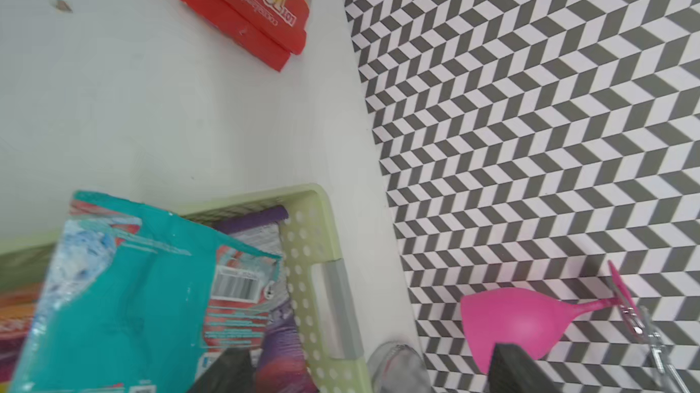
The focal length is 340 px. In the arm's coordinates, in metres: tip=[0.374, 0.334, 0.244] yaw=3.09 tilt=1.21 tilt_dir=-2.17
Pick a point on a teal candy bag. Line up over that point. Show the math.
Teal candy bag: pixel (157, 291)
Going straight down, the gripper lands at: (136, 350)
Offset right in the picture: about 0.003 m
Offset up in the picture: about 0.025 m
Picture right, in the arm's axes = (cos(yaw), sin(yaw)) = (cos(3.09), sin(3.09)) = (-0.999, 0.052)
Picture up, in the arm's axes = (-sin(yaw), cos(yaw)) = (-0.052, -0.999)
Move = offset right * picture right + offset up * picture up = 0.003 * (-0.999, 0.052) + 0.025 * (-0.052, -0.999) = (-0.004, -0.025) m
Target = tip + move = (0.374, 0.334) + (-0.004, -0.025) = (0.370, 0.309) m
Distance to move = sqrt((-0.004)^2 + (-0.025)^2) = 0.025 m
Lined up before moving (within 0.02 m)? 0.025 >= 0.02, so no
